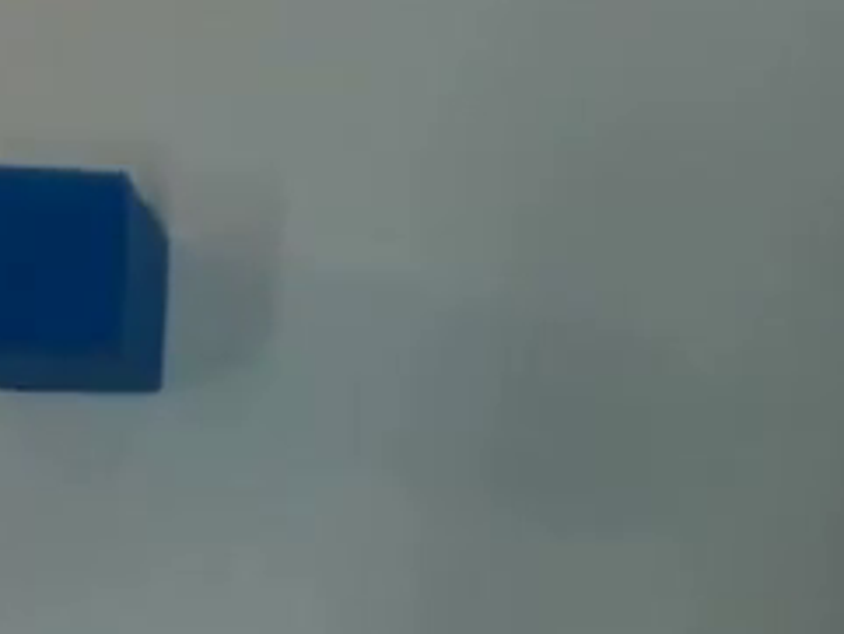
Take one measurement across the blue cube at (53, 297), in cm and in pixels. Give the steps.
Real size ~ 3.8 cm
Edges: (50, 389), (59, 168)
Size in the image = sqrt((59 - 50)**2 + (389 - 168)**2) = 221 px
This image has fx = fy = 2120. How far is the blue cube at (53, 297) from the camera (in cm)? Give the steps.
Distance = focal length * real size / size in the image = 2120 * 3.8 / 221 = 36.5 cm
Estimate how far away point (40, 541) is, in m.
0.38
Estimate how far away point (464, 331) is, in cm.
38.3
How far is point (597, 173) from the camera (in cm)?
38.6
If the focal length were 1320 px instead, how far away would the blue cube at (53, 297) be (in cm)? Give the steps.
Distance = focal length * real size / size in the image = 1320 * 3.8 / 221 = 22.7 cm
